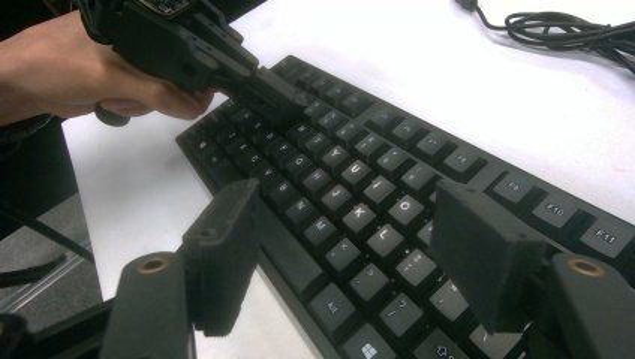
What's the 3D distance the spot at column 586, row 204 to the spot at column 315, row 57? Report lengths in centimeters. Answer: The distance is about 25.0 centimeters.
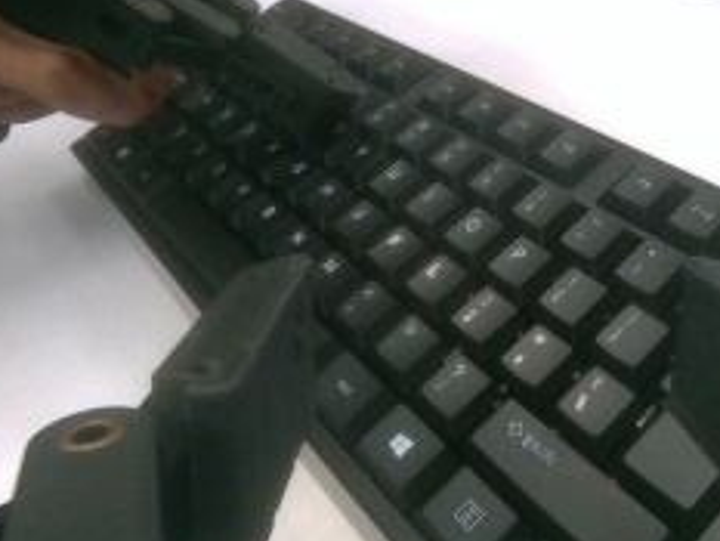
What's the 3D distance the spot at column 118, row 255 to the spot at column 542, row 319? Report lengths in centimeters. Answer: The distance is about 17.5 centimeters.
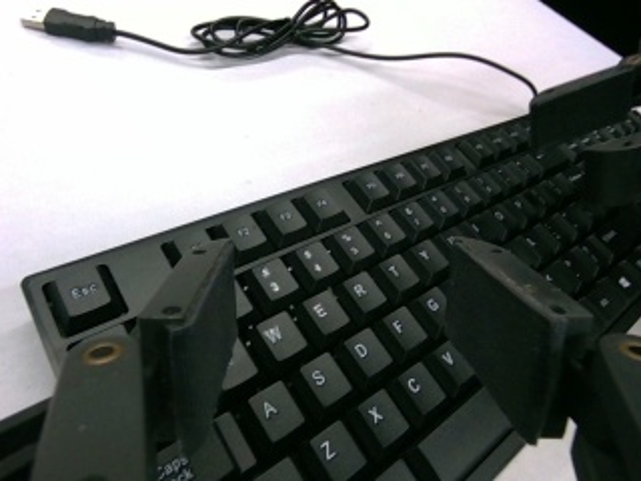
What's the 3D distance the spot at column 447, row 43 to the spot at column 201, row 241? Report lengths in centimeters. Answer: The distance is about 31.3 centimeters.
